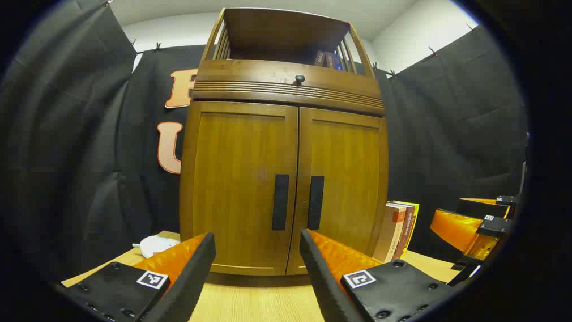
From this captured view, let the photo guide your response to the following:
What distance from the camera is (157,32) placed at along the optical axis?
0.843m

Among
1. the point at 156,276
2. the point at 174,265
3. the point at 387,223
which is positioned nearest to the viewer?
the point at 156,276

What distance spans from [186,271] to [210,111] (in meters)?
0.413

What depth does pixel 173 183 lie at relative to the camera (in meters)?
0.846

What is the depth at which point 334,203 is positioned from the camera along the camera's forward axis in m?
0.457

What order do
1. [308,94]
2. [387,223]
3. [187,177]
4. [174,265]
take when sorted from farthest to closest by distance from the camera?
[387,223]
[308,94]
[187,177]
[174,265]

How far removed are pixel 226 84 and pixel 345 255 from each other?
48.6 cm

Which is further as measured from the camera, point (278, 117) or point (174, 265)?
point (278, 117)

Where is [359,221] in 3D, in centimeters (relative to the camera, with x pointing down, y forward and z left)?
(20.1, 47.7, -22.1)

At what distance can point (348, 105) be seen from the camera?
0.483 meters

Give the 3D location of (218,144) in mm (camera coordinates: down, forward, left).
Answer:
(-45, 406, 158)

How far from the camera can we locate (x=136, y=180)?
30.37 inches

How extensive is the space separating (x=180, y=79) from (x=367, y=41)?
7.477 feet

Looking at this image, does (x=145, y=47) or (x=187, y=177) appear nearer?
(x=187, y=177)

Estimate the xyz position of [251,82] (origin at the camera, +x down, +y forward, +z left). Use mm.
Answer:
(-240, 440, 88)

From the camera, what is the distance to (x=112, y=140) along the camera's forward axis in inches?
24.61

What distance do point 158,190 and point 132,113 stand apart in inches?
21.41

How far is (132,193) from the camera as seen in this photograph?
739mm

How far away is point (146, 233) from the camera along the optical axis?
77.3cm

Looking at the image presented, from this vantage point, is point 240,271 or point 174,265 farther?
point 240,271

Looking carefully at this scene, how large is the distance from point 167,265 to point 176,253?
1.8 centimetres

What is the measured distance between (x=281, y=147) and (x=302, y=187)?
4.77 inches

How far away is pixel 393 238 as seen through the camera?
52.8 centimetres
